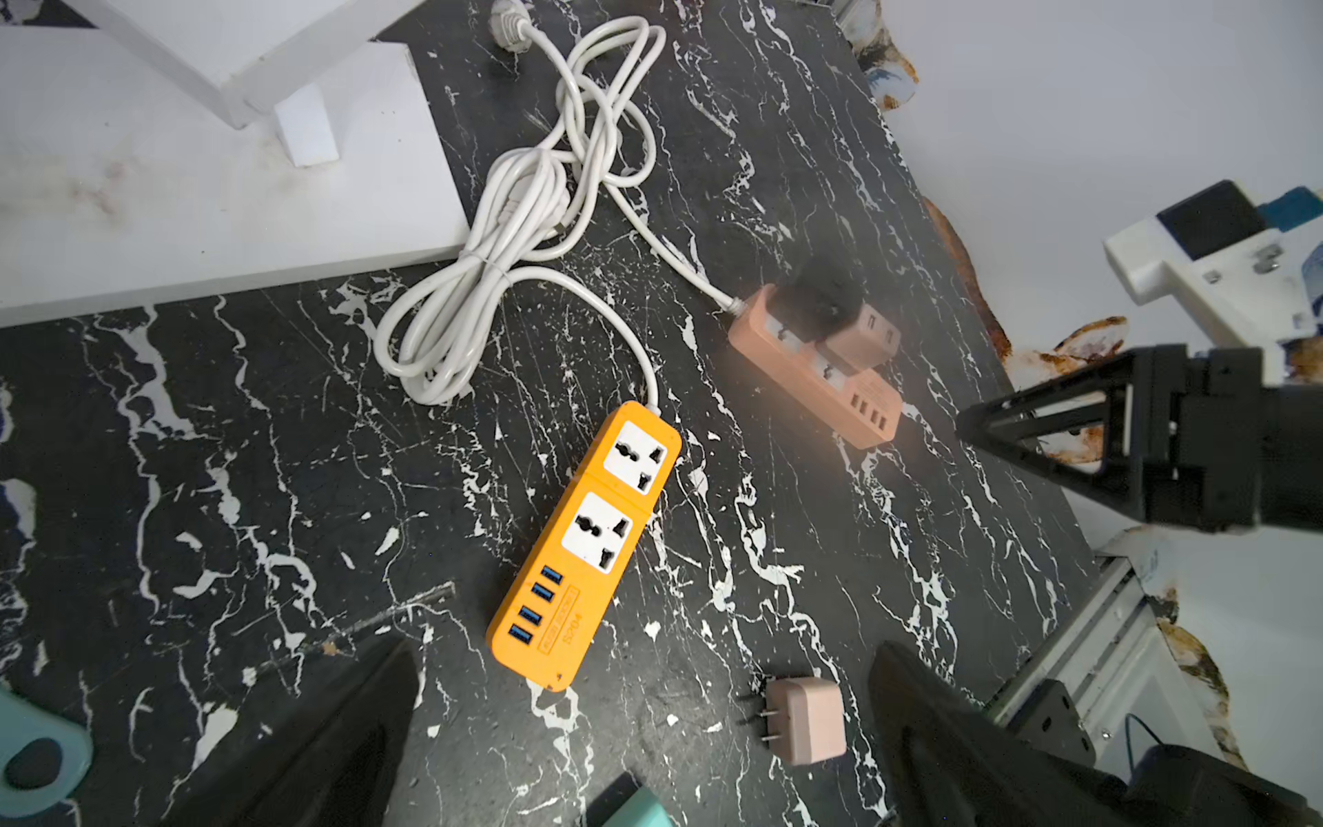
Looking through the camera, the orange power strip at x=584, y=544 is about 26.3 centimetres away.
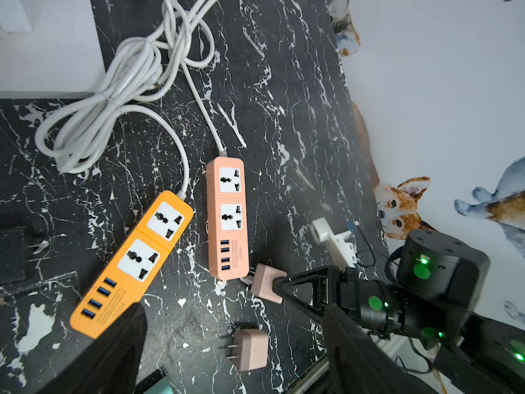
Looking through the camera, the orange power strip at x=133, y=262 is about 24.0 centimetres away.
